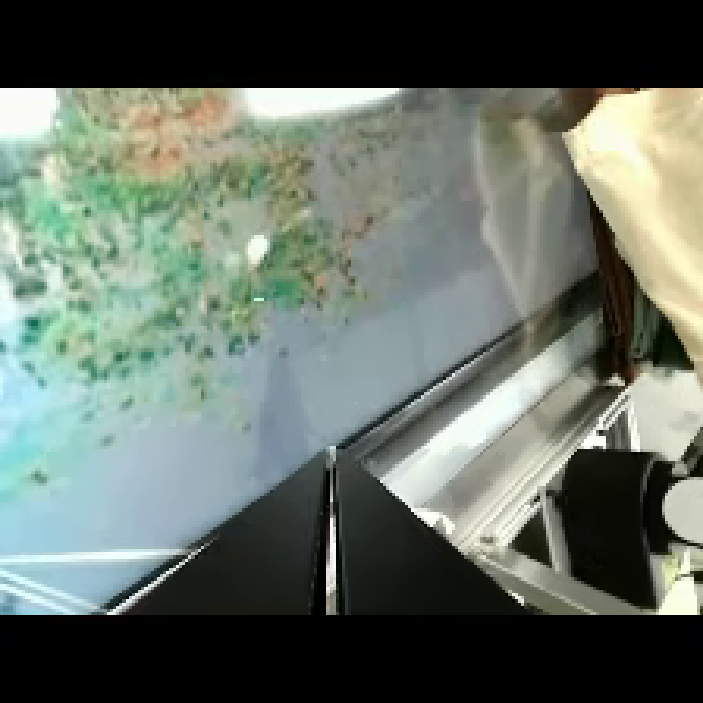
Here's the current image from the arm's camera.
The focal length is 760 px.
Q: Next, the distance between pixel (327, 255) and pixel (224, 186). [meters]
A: 0.094
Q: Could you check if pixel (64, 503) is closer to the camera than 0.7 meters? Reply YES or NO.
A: YES.
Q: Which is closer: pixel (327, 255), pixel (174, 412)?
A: pixel (174, 412)
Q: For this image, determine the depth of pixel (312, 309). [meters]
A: 0.478
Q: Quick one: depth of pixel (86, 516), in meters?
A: 0.361
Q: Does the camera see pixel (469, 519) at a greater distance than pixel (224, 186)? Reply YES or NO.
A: YES.
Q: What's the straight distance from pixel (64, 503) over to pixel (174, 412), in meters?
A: 0.074
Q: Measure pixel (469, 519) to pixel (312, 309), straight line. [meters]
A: 0.233
